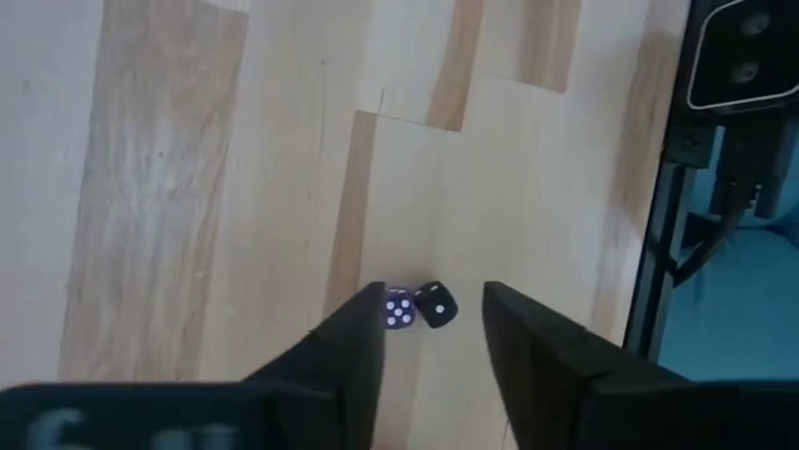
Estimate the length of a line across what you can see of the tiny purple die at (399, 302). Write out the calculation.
Actual span: about 1.5 cm
Edges: (399, 288), (399, 328)
Span in the image = 328 - 288 = 40 px
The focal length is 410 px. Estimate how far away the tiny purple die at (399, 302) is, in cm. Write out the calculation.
Distance from the camera = focal length * actual span / span in the image = 410 * 1.5 / 40 = 15.4 cm
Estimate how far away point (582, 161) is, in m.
0.178
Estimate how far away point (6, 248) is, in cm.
13.6
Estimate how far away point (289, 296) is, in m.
0.157
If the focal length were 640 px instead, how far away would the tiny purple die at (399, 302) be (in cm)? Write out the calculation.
Distance from the camera = focal length * actual span / span in the image = 640 * 1.5 / 40 = 24.0 cm
